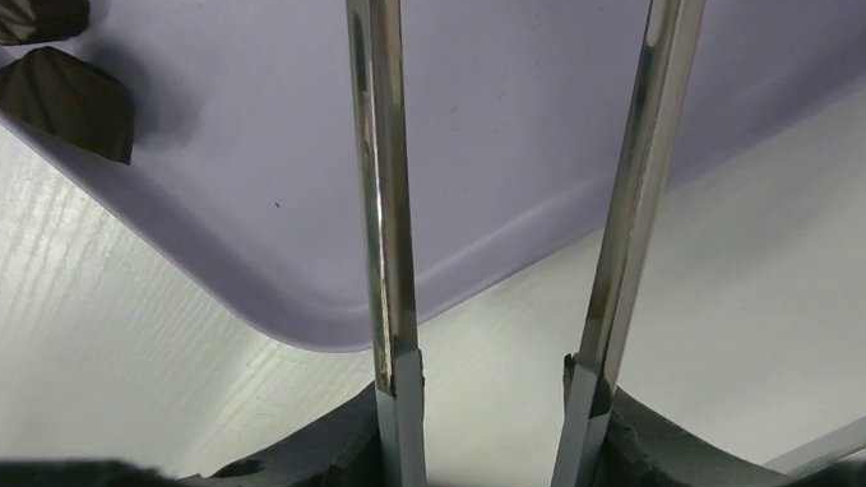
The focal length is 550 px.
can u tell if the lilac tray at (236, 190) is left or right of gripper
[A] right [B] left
[B] left
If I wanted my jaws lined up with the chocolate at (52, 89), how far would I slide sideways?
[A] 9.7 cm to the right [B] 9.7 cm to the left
[B] 9.7 cm to the left
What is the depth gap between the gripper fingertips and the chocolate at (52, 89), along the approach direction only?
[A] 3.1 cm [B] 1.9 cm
[A] 3.1 cm
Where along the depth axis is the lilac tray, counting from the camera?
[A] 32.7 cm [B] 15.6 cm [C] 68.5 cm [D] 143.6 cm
[B] 15.6 cm
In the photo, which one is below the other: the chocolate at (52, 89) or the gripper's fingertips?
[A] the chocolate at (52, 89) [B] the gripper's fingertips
[B] the gripper's fingertips
